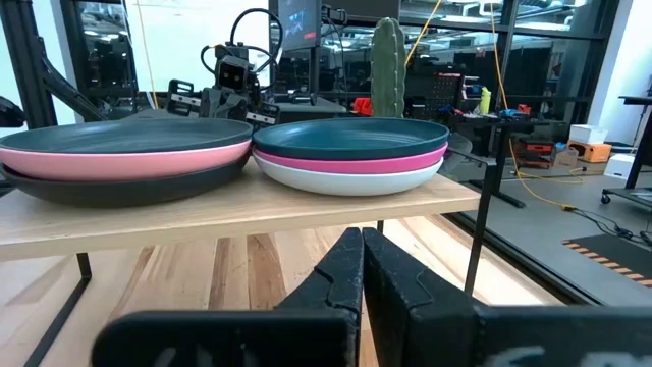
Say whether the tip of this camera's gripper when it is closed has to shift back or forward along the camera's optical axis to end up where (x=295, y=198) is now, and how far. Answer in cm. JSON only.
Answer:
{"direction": "forward", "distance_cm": 17.4}

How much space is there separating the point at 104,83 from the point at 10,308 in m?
3.511

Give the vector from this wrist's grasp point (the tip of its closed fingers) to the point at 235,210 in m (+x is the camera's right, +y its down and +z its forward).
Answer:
(-0.085, 0.002, 0.145)

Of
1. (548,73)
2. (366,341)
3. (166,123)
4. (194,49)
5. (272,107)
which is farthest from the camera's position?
(548,73)

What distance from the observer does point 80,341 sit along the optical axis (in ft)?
1.009

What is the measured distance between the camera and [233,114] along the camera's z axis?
1.797 ft

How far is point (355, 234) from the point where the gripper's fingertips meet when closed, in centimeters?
1.3

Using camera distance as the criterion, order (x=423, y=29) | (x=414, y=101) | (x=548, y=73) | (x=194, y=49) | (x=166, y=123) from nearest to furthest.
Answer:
(x=166, y=123) → (x=414, y=101) → (x=194, y=49) → (x=423, y=29) → (x=548, y=73)

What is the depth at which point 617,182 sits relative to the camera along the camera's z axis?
11.898 feet

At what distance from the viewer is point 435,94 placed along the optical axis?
239.5cm

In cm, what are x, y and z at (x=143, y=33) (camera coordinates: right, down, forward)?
(-154.3, -122.4, 265.8)

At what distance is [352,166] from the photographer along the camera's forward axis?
258 millimetres

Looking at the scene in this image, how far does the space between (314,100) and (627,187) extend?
138.09 inches

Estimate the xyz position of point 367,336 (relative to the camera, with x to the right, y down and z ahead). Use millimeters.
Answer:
(34, 151, 324)

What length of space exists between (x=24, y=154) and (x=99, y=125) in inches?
5.87

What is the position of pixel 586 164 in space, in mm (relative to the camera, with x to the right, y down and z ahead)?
(3299, -245, 4238)

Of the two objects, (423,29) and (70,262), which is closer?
(70,262)

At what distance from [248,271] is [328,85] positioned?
11.057 feet

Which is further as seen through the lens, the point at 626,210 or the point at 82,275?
the point at 626,210

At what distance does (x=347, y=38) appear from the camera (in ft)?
11.474

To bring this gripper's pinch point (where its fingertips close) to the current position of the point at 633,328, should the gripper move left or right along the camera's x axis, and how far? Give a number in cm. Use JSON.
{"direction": "right", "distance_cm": 2.1}

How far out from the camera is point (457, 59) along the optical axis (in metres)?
3.823

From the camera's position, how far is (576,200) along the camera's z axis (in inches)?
122.15

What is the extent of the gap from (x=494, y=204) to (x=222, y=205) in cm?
312.8

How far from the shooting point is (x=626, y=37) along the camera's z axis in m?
4.091

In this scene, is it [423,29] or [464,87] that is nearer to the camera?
[464,87]

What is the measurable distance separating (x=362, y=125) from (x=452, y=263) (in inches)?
9.13
